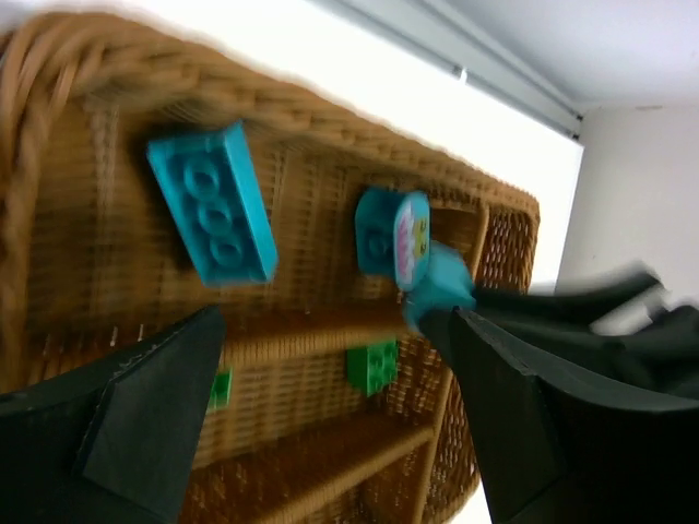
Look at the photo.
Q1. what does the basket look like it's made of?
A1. woven wicker

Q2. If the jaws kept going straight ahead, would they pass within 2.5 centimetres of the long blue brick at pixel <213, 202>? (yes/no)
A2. No.

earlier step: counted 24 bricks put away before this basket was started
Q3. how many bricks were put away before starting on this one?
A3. 24 bricks

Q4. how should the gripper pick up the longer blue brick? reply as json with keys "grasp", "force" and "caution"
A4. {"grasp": "close the jaws across its narrow sides", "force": "moderate, it's rigid", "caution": "don't bump the side of the container"}

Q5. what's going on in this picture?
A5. a black gripper is reaching into a divided wicker basket with a few blue and green toy bricks in it.

